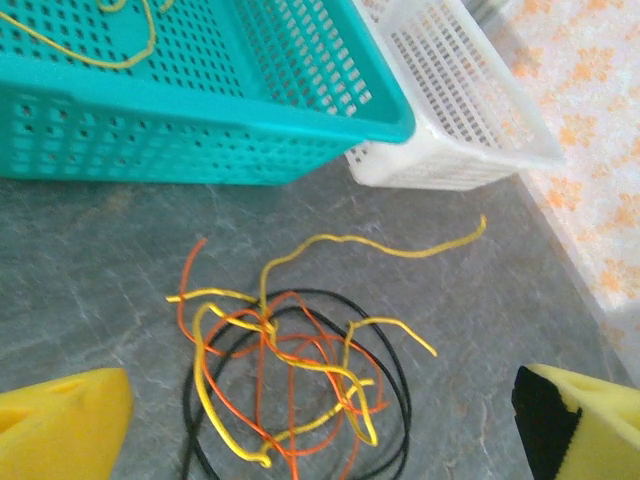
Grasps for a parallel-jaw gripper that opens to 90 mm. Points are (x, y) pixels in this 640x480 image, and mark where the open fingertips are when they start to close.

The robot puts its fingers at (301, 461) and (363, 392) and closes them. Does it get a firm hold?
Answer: No

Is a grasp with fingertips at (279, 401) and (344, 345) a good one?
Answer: Yes

